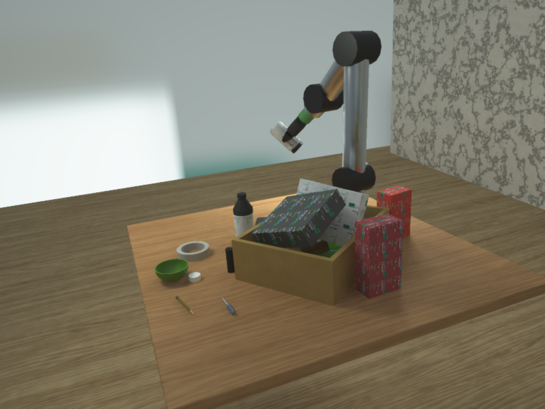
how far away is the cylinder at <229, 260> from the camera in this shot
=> 4.0 ft
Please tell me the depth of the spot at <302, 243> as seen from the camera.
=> 3.5 ft
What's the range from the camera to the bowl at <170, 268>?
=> 4.1 ft
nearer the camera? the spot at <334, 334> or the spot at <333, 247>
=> The spot at <334, 334>
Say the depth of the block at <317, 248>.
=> 4.1 ft
